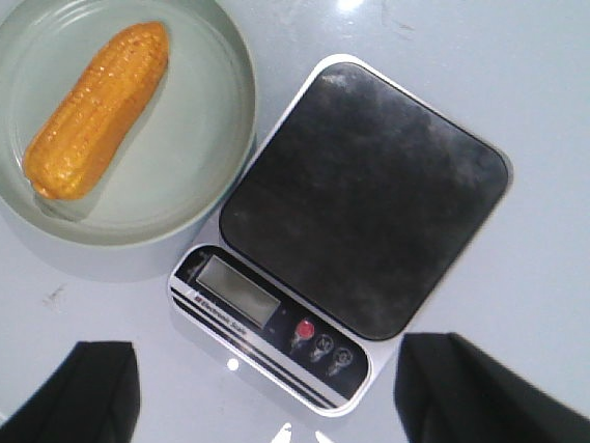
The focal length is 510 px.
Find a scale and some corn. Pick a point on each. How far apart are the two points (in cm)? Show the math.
Scale: pixel (365, 192), depth ≈ 31.3 cm
Corn: pixel (69, 153), depth ≈ 32.1 cm
Difference in the image plane ≈ 18.5 cm
Depth difference = 32.1 - 31.3 = 0.8 cm
Straight-line distance = sqrt(difference in the image plane^2 + depth difference^2) = sqrt(18.5^2 + 0.8^2) = 18.5 cm
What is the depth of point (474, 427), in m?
0.084
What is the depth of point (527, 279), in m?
0.340
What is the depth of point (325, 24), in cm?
35.8
